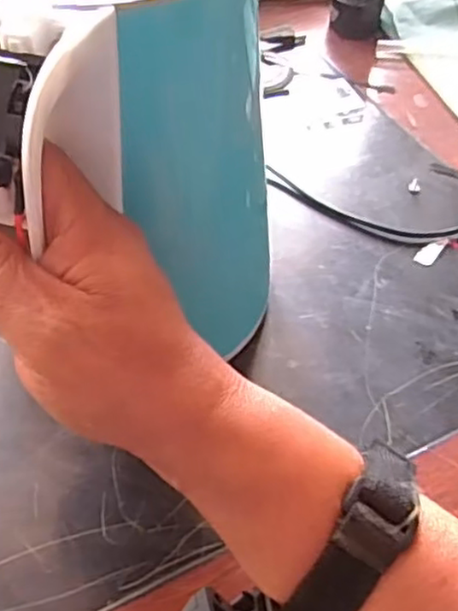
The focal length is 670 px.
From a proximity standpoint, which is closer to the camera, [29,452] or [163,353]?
[163,353]

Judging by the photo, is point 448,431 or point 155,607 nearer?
point 155,607

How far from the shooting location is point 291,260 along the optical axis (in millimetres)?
449

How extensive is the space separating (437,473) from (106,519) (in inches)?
6.81

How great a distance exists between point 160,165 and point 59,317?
11.2cm

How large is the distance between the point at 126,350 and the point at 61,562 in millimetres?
156

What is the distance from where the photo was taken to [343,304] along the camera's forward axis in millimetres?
427

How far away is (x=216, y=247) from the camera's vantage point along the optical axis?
357 millimetres

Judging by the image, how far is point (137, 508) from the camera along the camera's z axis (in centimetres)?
34.2

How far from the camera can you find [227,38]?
282mm

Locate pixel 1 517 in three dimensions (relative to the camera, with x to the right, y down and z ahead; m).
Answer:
(-0.116, 0.108, 0.338)

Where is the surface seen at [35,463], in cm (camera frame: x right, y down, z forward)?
(-10.3, 8.4, 35.4)

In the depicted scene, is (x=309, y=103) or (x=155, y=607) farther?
(x=309, y=103)

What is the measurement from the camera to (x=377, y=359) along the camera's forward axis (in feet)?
1.316

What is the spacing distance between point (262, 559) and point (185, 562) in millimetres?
85

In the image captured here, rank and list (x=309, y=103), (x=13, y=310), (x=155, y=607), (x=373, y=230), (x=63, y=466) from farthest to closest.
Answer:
(x=309, y=103), (x=373, y=230), (x=63, y=466), (x=155, y=607), (x=13, y=310)

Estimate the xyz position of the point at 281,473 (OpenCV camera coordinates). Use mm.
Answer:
(18, 59, 238)

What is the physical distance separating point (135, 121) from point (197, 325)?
0.129 metres

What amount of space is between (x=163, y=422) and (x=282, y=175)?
30.4cm

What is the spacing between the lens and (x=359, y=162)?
0.511m

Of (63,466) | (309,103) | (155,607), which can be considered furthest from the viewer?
(309,103)

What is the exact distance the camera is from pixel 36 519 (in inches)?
13.30

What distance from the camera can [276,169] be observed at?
0.501 metres
